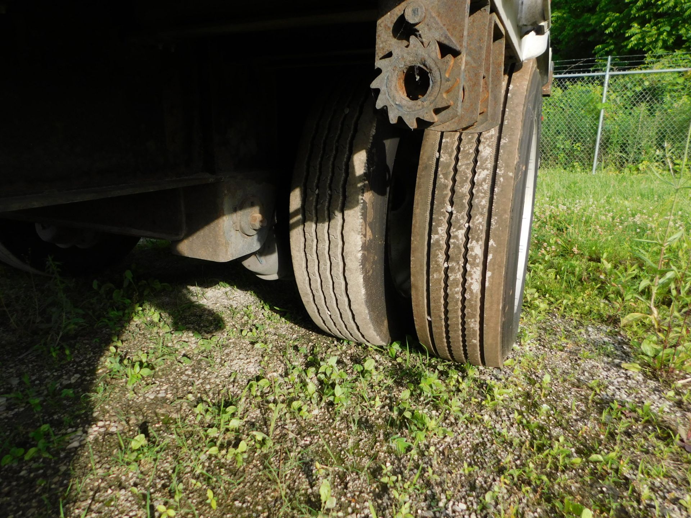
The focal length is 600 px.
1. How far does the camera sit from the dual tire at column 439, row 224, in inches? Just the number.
72.8
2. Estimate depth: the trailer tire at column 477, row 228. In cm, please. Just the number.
181.0
